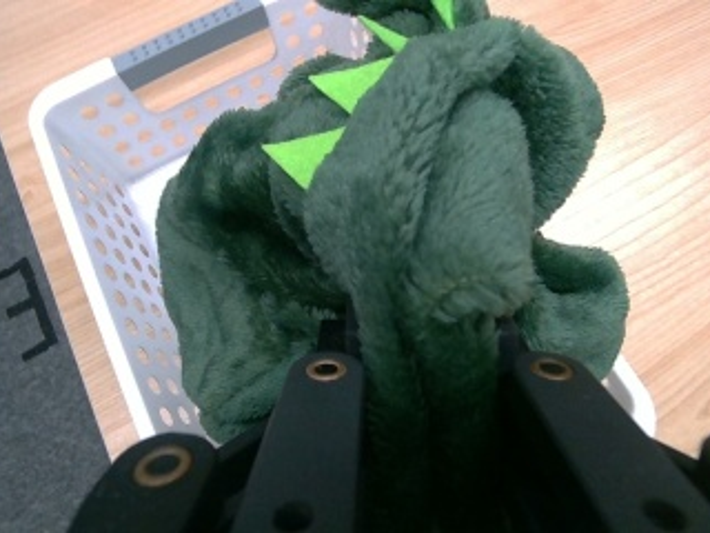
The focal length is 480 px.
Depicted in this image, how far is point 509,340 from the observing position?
0.271 feet

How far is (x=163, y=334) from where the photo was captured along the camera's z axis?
23.8 centimetres

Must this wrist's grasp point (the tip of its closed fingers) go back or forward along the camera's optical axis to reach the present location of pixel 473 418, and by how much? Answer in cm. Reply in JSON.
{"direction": "back", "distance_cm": 3.6}

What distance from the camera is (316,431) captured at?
61 millimetres

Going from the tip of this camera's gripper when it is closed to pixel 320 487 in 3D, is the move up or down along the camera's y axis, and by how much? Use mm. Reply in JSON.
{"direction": "down", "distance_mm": 16}

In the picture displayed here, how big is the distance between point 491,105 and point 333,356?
0.050 m

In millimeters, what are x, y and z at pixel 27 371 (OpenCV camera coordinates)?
(-590, 190, 871)

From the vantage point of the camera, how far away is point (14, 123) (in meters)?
0.319

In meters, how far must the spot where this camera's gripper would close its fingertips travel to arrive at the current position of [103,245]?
0.169

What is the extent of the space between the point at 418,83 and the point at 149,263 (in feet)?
0.741

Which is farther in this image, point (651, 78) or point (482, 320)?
point (651, 78)

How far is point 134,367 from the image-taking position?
7.61 inches

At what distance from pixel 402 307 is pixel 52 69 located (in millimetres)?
360

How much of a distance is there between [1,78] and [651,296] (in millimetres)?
435

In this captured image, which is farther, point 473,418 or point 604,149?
point 604,149

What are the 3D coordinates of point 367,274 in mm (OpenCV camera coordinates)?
(2, 1, 79)

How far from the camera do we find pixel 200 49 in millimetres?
244

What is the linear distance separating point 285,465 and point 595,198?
0.274 meters

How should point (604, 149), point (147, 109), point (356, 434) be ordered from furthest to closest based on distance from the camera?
point (604, 149) → point (147, 109) → point (356, 434)

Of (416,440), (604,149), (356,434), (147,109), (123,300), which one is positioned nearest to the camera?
(356,434)

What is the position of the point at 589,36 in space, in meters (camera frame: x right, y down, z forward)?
(0.153, -0.150, 0.310)

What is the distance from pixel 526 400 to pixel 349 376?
0.026 meters

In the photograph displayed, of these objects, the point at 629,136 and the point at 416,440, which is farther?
the point at 629,136

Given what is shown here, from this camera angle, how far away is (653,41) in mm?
306

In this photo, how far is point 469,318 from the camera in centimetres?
7.5

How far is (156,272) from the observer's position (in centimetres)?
26.8

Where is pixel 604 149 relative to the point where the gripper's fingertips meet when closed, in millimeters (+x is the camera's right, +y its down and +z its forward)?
(139, -78, 173)
